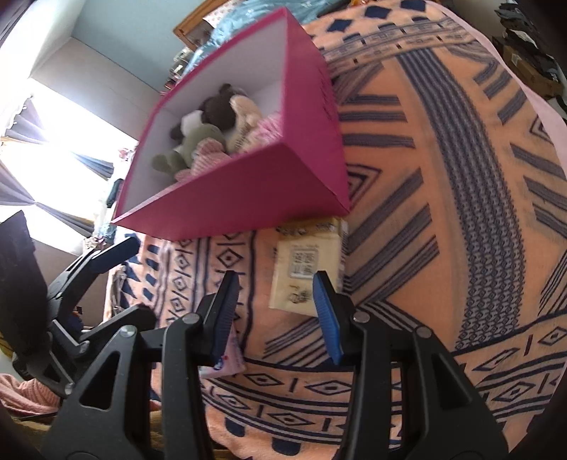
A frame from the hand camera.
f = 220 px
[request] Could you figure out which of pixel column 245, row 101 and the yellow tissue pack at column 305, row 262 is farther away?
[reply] Pixel column 245, row 101
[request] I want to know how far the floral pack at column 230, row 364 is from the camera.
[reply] 6.5 inches
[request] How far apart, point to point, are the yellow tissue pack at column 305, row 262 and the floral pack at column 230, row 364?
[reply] 4.7 inches
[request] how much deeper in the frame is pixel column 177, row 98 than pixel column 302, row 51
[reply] 6.2 inches
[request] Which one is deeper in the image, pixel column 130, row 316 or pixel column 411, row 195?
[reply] Pixel column 411, row 195
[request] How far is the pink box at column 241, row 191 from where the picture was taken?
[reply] 5.4 inches
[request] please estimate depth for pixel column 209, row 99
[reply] 11.6 inches
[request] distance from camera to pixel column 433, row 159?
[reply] 5.3 inches
